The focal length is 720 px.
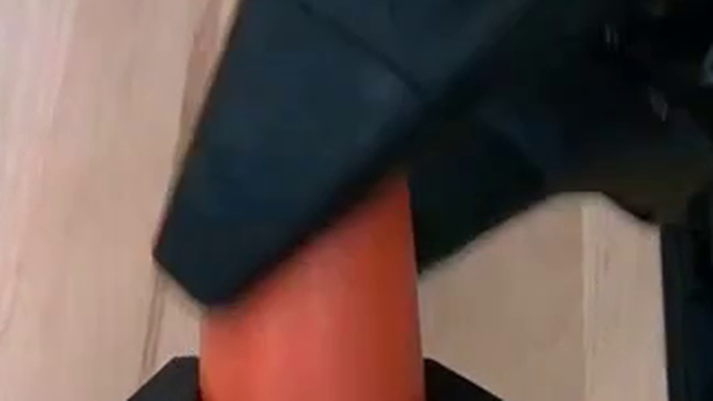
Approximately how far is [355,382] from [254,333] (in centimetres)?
1.3

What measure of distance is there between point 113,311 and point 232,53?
0.175m

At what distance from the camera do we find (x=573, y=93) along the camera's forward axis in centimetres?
13.1

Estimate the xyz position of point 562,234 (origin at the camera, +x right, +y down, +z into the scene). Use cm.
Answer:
(9.0, 1.7, 34.1)

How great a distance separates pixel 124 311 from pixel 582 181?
0.556 ft

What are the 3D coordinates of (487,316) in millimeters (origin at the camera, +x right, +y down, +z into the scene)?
(53, 49, 308)

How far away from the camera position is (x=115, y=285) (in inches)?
9.59

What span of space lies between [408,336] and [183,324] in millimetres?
175

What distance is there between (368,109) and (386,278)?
0.070 feet

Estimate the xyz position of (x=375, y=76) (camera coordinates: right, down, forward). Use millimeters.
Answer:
(2, -14, 83)

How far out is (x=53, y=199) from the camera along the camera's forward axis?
24.5 cm

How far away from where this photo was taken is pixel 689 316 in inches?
13.91

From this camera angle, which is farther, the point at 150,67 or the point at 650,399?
the point at 650,399

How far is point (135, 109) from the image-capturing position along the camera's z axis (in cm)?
27.2

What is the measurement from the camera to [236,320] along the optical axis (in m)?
0.086

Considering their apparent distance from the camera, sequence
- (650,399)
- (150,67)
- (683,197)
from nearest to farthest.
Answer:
(683,197), (150,67), (650,399)

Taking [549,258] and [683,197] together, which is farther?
[549,258]

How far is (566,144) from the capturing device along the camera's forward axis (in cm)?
12.7

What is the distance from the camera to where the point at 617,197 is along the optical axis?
0.139m

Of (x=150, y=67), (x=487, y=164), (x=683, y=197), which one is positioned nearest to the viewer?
(x=487, y=164)

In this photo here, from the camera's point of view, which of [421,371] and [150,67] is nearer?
[421,371]

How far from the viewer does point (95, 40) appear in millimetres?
274
